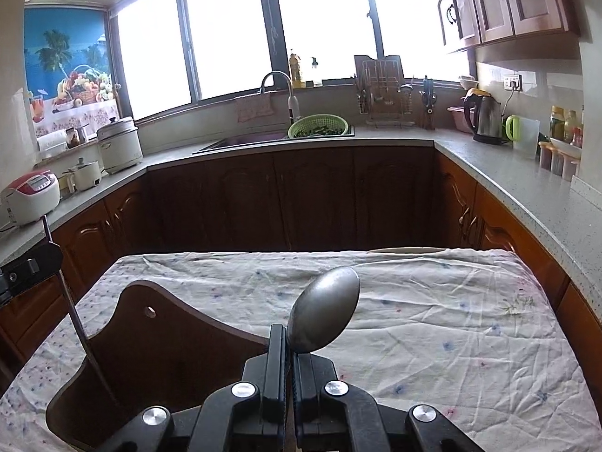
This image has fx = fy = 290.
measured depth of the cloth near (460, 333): 283 mm
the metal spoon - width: 20 mm
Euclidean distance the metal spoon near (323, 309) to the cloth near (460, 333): 276 mm
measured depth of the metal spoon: 98 mm
